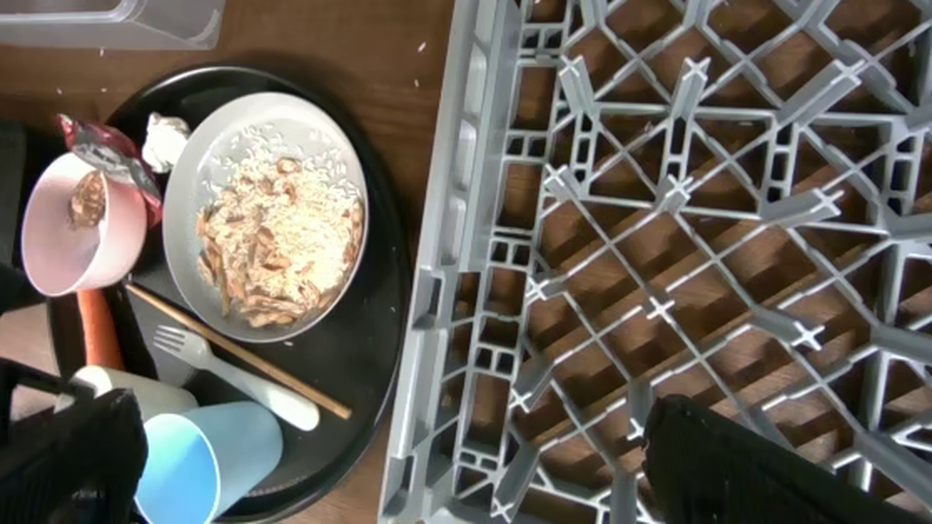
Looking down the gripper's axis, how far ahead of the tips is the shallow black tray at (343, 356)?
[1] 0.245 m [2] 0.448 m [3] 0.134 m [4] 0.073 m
[1] 0.245 m

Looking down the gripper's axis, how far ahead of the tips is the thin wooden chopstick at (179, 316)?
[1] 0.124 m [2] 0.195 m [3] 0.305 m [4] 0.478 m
[3] 0.305 m

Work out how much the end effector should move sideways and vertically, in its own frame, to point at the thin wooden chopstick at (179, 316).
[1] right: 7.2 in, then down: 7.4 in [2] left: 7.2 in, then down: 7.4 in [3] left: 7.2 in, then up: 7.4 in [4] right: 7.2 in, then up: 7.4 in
[2] left: 7.2 in, then down: 7.4 in

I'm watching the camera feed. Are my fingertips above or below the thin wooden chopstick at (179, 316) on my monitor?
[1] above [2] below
[2] below

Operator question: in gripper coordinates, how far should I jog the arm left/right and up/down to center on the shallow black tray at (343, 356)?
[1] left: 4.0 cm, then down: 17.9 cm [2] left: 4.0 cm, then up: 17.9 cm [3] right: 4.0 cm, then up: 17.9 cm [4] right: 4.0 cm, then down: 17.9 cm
[1] left: 4.0 cm, then down: 17.9 cm

